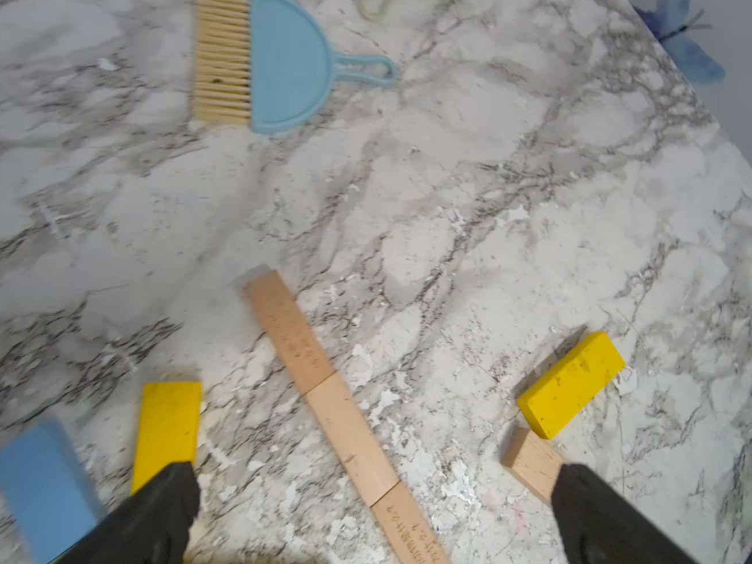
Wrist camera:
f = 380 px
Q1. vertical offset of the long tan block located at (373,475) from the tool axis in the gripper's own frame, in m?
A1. 0.131 metres down

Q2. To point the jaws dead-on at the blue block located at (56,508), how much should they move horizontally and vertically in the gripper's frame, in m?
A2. 0.162 metres to the left, then 0.106 metres down

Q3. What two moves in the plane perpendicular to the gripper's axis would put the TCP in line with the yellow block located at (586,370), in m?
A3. 0.161 metres to the right, then 0.111 metres down

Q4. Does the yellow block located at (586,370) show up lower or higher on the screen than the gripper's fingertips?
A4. higher

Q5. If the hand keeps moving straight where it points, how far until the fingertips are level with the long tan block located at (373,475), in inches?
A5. 3.8 inches

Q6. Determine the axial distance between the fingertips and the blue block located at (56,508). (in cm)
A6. 6.0 centimetres

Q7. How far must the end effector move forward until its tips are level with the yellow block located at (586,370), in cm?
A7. 16.1 centimetres

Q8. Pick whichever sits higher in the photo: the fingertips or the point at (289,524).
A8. the fingertips

